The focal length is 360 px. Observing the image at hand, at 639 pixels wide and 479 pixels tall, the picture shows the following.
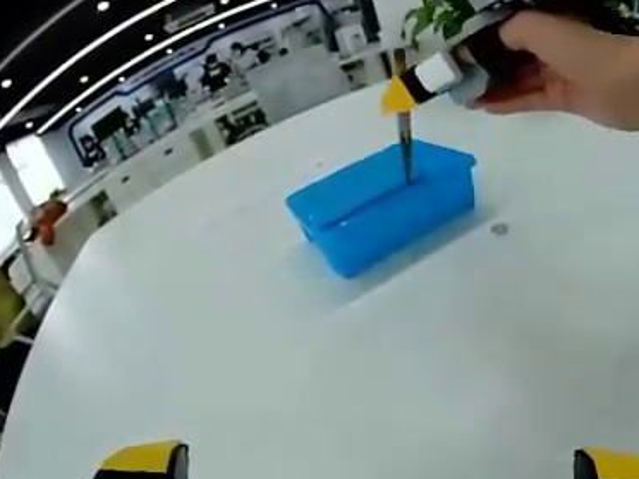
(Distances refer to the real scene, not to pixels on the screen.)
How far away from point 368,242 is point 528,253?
136 millimetres

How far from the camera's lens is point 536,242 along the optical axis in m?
0.264

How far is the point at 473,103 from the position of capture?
231mm

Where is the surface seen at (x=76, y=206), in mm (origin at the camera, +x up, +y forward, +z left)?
(340, 2753, 2215)

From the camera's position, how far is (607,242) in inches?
8.98

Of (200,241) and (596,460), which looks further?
(200,241)

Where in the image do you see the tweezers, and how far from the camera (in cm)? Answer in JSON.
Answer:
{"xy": [404, 145], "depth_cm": 29.9}

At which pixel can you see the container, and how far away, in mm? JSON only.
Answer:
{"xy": [382, 212], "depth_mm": 304}

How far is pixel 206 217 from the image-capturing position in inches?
24.42

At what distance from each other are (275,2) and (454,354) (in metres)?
5.663

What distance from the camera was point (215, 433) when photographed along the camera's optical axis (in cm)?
23.6

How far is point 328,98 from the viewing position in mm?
1702

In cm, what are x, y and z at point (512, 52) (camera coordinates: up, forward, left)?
(11.8, 17.8, -11.0)

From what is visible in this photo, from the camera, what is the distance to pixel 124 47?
4.249m

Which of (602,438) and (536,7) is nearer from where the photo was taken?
(602,438)

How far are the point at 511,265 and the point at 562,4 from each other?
19.7 centimetres

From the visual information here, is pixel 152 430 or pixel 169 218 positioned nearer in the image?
pixel 152 430

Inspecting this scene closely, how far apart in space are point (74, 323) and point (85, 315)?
0.028 meters

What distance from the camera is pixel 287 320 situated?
309mm
